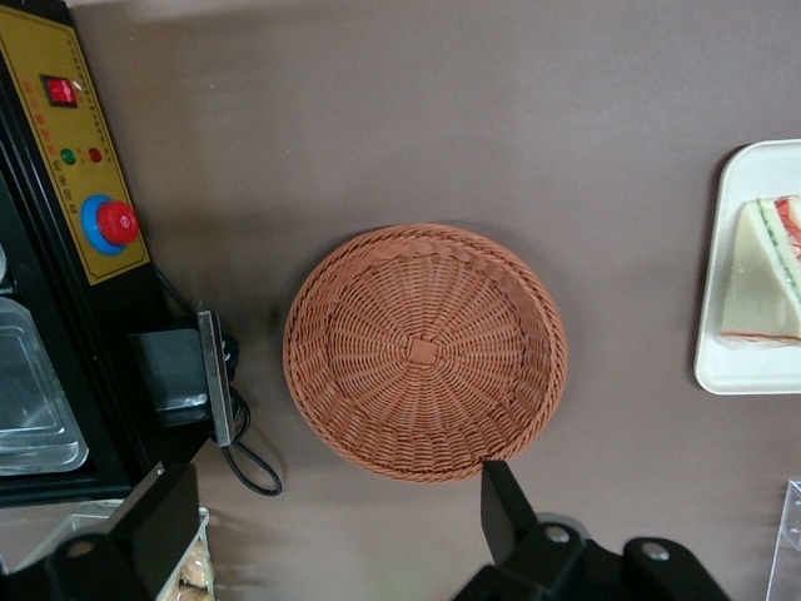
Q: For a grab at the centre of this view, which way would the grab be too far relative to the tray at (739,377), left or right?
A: Left.
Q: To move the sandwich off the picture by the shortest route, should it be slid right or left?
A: Right.
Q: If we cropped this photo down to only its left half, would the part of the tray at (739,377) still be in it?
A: No.
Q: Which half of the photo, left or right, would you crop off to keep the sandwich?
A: Left.
